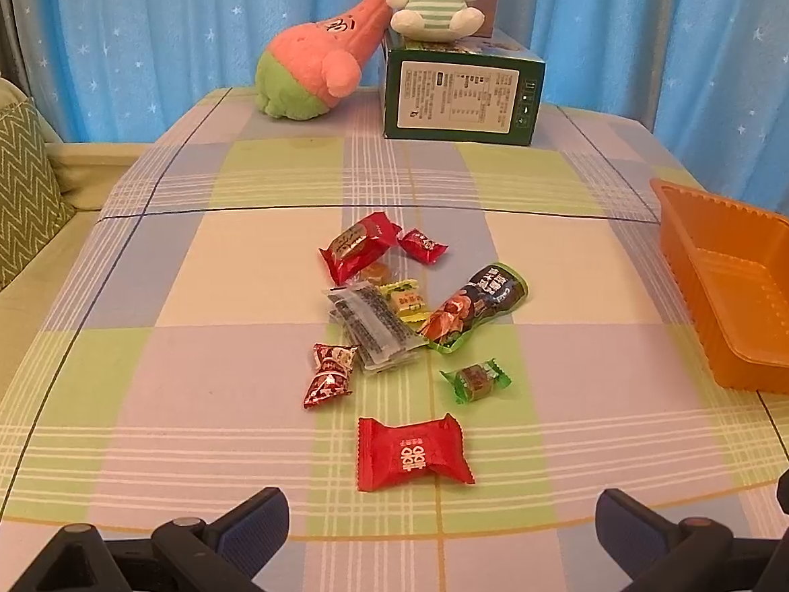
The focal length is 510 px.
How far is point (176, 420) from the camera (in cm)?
30.7
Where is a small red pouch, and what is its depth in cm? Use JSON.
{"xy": [330, 376], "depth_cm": 32.7}
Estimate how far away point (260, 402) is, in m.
0.327
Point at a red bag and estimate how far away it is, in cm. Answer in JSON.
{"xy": [359, 247], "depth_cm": 40.2}
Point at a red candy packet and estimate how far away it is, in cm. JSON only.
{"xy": [414, 459], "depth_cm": 28.8}
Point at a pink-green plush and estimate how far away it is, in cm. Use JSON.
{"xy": [316, 62], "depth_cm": 56.7}
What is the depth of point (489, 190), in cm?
54.2
